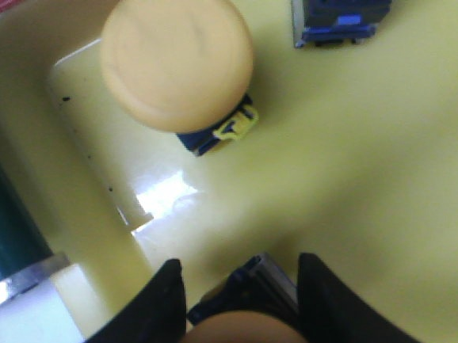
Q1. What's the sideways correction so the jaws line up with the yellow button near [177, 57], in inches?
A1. 0.7 in to the left

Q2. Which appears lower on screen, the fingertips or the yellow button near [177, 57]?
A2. the fingertips

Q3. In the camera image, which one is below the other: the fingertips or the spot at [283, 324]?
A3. the spot at [283, 324]

